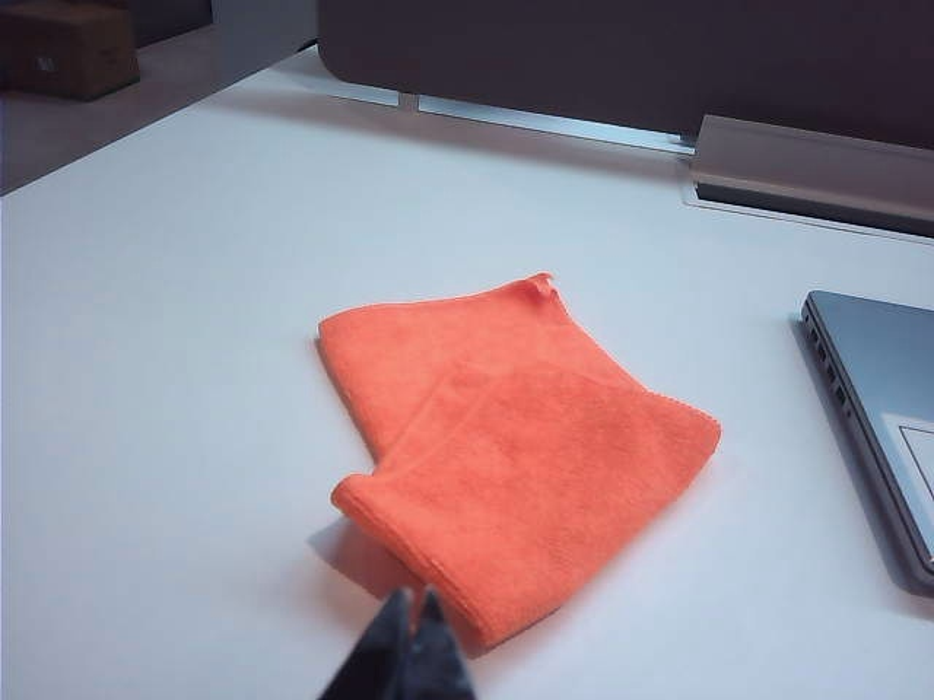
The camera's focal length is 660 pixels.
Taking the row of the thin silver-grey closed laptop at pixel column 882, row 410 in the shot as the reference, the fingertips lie below it.
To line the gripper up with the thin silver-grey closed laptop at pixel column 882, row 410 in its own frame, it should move 214 millimeters right and 113 millimeters down.
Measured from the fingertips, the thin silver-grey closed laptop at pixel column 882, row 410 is 328 millimeters away.
